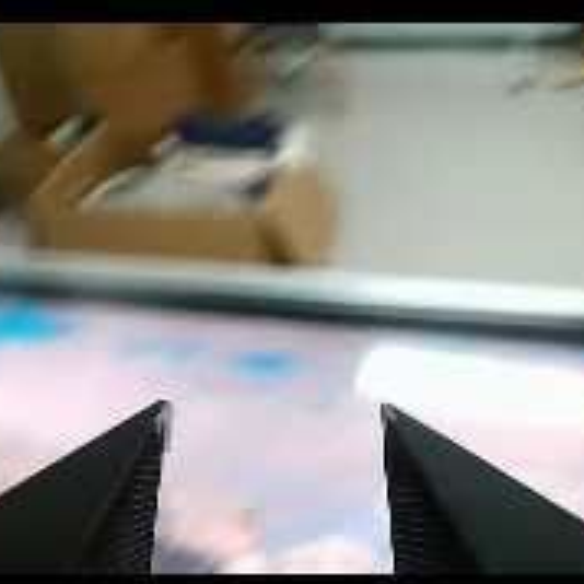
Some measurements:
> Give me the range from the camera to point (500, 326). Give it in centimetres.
It's roughly 90.2 cm from the lens.
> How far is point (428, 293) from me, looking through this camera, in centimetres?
Roughly 92.6 cm from the viewpoint.
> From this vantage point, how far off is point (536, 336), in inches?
Approximately 35.5 in.
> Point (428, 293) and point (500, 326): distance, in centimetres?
9.3 cm
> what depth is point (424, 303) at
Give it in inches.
Close to 35.9 in.
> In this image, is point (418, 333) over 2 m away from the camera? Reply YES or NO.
NO
